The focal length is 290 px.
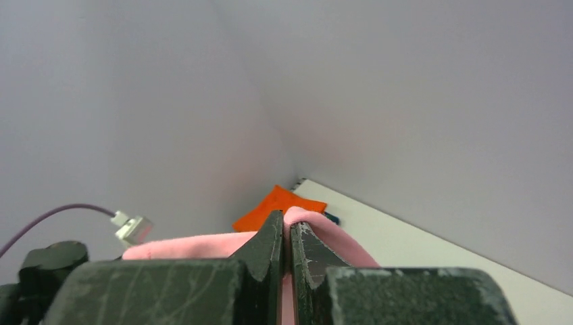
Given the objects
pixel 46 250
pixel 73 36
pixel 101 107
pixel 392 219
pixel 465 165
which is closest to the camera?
pixel 46 250

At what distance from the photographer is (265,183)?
1014 mm

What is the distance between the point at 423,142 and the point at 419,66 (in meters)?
0.153

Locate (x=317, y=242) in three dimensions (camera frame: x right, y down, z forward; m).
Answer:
(0.009, 0.025, 0.097)

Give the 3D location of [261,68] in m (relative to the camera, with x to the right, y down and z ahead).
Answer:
(-0.083, -0.270, 0.805)

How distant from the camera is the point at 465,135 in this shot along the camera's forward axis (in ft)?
1.542

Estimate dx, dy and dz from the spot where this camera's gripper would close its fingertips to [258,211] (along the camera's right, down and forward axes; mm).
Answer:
(-99, 108, 735)

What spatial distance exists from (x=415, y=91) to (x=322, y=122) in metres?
0.296

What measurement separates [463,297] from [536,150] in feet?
1.607

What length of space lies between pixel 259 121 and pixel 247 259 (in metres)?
0.876

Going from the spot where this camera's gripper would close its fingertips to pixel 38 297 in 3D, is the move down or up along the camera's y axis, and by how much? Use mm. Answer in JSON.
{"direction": "down", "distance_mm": 143}

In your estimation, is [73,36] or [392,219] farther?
[392,219]

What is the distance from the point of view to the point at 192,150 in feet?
2.719

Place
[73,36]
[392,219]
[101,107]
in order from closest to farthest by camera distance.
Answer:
[73,36]
[101,107]
[392,219]

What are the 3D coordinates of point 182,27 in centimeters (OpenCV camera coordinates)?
(-27.5, -34.8, 72.9)

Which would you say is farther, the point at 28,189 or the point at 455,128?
the point at 28,189

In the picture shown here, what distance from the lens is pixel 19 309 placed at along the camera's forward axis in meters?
0.375

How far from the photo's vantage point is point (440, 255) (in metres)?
0.653

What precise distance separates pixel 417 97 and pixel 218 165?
601mm

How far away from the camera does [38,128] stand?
0.614 metres

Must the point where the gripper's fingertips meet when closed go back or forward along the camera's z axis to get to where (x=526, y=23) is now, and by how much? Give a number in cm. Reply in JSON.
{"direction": "forward", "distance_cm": 17.3}

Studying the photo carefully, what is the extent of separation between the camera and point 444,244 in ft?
2.194

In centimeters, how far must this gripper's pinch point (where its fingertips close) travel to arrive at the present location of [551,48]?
36.9

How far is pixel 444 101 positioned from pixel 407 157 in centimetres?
16.7

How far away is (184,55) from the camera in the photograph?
75.0cm

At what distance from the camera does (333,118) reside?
707 millimetres

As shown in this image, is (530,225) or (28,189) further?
(28,189)
